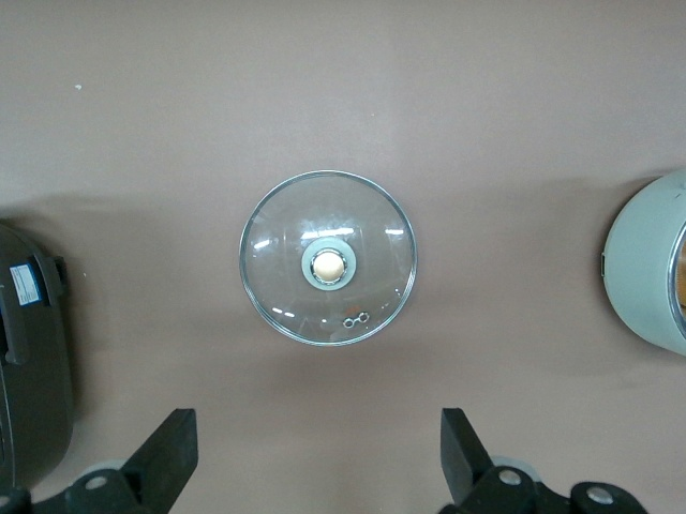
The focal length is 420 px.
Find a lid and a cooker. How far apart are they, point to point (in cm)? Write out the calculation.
Lid: at (329, 271), depth ≈ 50.3 cm
Cooker: at (26, 354), depth ≈ 44.1 cm
Difference in the image plane ≈ 33.5 cm
Depth difference = 50.3 − 44.1 = 6.2 cm
Straight-line distance = √(difference in the image plane² + depth difference²) = √(33.5² + 6.2²) = 34.1 cm
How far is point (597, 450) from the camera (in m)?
0.61
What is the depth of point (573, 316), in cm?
58.4
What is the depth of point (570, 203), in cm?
56.5
